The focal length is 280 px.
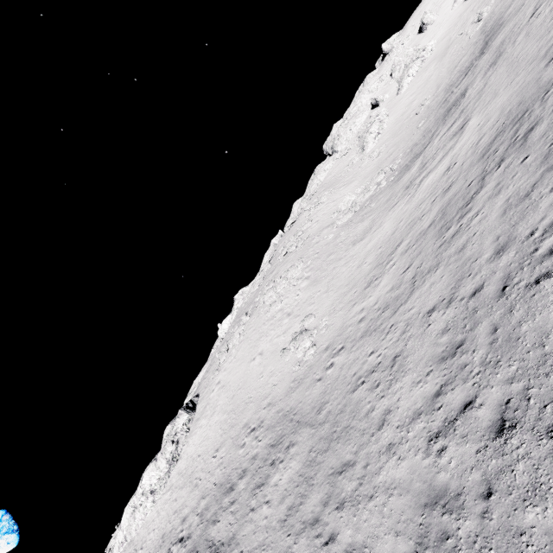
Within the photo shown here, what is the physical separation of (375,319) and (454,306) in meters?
5.28

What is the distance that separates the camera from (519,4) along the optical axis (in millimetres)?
27875

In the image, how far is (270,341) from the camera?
2697cm

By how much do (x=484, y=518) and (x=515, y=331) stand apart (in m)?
4.38

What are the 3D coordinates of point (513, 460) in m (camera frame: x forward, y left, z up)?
(5.57, -4.77, -3.71)

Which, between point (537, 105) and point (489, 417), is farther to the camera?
point (537, 105)

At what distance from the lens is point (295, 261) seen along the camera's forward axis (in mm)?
35375

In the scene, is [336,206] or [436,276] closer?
[436,276]

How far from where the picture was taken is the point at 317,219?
41938 mm

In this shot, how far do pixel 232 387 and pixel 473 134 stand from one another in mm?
28712

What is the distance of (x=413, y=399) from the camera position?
9102 millimetres

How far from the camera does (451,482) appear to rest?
6.43m

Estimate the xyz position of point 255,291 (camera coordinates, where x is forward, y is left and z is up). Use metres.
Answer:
(43.88, 3.36, -2.40)

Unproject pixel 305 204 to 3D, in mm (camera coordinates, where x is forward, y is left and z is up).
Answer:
(60000, -6281, 15656)

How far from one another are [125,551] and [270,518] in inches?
1042

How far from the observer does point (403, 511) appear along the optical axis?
7.03m

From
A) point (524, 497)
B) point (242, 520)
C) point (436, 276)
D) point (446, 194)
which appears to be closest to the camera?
point (524, 497)

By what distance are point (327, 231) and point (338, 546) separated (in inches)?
1181

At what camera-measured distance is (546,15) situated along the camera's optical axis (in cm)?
1934

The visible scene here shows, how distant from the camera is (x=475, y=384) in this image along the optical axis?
7395mm

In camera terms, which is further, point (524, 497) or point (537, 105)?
point (537, 105)

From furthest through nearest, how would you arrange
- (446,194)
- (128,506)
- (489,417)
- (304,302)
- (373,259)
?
1. (128,506)
2. (304,302)
3. (373,259)
4. (446,194)
5. (489,417)

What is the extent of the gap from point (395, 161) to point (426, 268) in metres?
25.8
